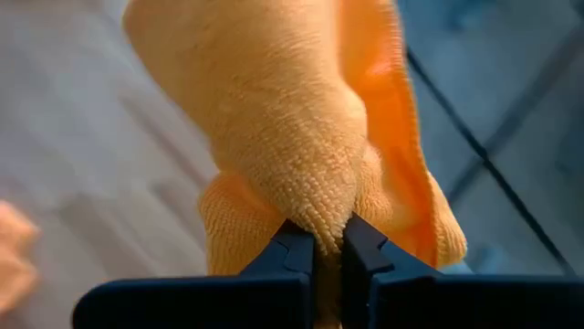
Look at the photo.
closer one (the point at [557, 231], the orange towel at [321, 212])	orange towel at [321, 212]
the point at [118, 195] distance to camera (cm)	35.4
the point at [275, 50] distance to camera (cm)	10.2
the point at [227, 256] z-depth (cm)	10.5
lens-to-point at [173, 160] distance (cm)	38.4
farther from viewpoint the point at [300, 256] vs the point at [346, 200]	point at [346, 200]
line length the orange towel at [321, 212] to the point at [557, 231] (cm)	257.6
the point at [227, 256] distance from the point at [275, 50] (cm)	7.4
